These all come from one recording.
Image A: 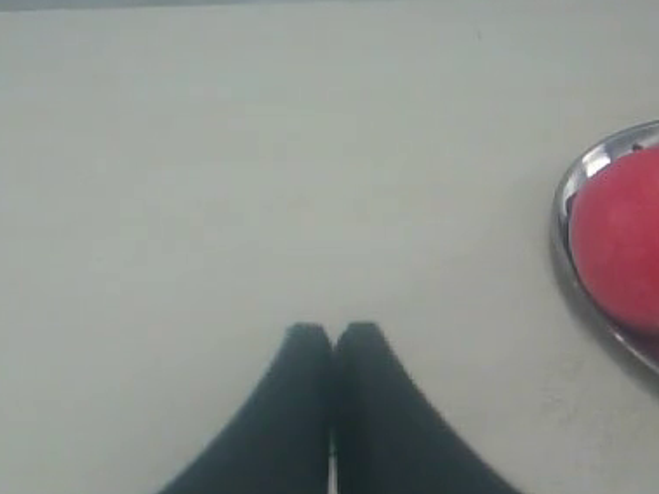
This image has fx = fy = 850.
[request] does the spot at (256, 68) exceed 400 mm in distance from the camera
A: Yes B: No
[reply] A
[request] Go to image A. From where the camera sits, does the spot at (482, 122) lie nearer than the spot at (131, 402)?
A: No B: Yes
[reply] A
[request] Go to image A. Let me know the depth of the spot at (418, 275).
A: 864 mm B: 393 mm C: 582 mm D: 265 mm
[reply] B
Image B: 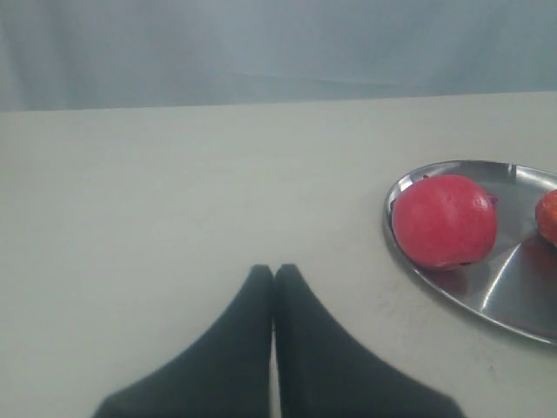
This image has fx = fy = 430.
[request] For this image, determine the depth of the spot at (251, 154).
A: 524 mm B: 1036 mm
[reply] A
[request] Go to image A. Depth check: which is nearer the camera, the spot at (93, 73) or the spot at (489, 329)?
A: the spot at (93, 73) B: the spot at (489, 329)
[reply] B
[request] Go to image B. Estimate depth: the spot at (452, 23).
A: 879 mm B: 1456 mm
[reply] A
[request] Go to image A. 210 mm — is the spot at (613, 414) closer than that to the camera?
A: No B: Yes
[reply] A
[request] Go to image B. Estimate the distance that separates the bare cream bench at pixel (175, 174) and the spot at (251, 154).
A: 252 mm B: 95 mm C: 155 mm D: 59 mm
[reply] B
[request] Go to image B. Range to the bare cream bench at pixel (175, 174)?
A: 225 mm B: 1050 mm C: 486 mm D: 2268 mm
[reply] C
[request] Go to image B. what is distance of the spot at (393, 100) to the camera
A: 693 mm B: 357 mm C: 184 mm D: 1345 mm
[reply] A
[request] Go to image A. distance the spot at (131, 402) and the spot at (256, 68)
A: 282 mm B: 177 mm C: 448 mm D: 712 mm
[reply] A
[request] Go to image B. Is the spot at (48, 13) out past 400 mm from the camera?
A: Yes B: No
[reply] A
